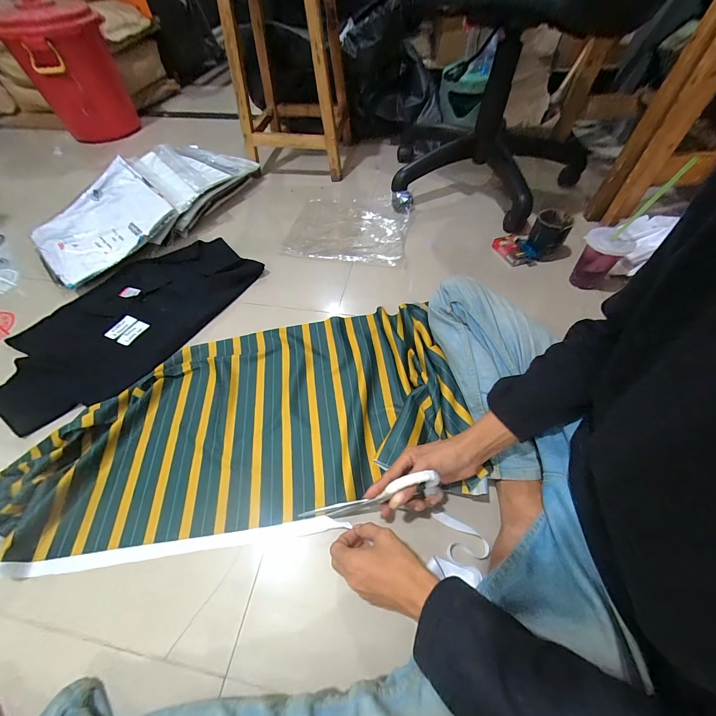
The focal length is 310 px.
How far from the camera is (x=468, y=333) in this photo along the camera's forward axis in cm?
54.2

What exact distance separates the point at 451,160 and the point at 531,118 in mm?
726

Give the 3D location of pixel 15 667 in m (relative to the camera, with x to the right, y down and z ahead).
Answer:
(-0.415, 0.375, 0.375)

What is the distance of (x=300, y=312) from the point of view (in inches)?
28.02

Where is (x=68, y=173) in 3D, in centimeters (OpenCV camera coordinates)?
(-119.3, -76.1, 127.6)

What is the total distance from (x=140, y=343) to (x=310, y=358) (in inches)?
14.90

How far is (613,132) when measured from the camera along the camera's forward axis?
124.9 cm

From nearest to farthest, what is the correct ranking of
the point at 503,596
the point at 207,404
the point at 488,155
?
the point at 503,596 → the point at 207,404 → the point at 488,155

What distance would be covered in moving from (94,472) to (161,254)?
0.576 m

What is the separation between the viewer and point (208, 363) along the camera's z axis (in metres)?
0.620

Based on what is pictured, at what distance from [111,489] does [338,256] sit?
0.661 meters

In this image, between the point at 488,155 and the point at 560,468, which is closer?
the point at 560,468

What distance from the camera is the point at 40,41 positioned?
100.8 cm

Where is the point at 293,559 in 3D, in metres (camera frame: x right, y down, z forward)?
(-0.091, 0.283, 0.435)

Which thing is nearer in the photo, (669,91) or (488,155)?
(669,91)

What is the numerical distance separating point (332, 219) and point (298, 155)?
38.6 centimetres

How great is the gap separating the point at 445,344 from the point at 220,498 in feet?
1.500

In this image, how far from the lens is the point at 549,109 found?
1.281m

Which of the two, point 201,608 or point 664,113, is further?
point 664,113

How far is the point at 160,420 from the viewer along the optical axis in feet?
1.887

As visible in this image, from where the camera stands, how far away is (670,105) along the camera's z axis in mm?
677

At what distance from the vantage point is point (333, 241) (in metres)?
0.850

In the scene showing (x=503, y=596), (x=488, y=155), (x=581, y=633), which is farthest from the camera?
(x=488, y=155)
